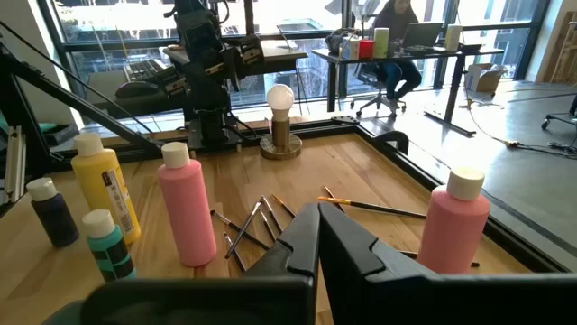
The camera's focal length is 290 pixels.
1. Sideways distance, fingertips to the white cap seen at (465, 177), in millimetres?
136 to the right
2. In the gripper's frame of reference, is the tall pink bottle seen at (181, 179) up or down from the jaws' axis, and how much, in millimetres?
74 down
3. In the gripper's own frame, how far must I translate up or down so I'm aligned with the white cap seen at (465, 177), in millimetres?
44 down
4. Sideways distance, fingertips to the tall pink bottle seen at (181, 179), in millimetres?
135 to the left
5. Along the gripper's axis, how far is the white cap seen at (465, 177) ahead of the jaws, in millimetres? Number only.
133
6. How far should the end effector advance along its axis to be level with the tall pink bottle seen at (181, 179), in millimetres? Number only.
197
